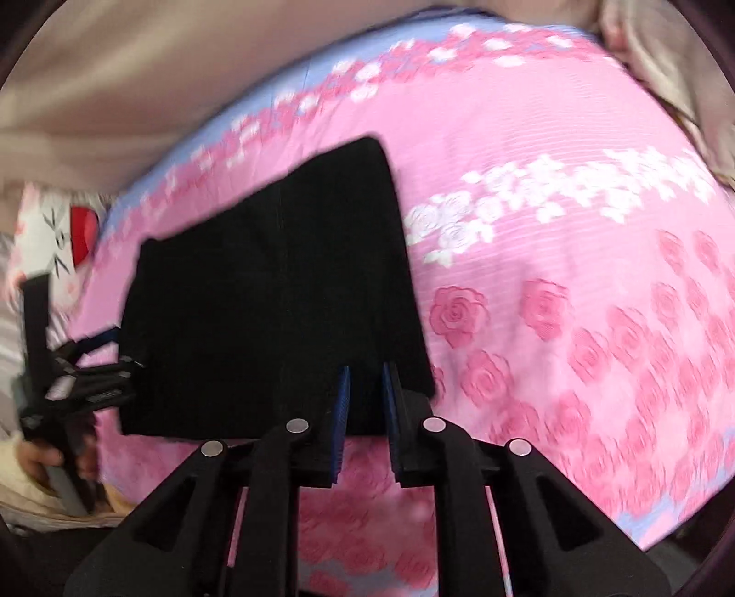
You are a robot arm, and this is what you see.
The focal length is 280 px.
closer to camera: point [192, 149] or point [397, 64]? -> Point [397, 64] sits closer.
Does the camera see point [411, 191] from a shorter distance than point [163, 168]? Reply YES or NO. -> YES
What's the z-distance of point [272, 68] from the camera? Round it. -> Depth: 32 centimetres.
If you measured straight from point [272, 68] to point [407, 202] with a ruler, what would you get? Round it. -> Looks like 35 centimetres.
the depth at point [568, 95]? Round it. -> Around 19 centimetres.
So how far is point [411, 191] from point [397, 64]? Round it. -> Somewhere around 27 centimetres.
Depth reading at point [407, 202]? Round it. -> 22 centimetres.
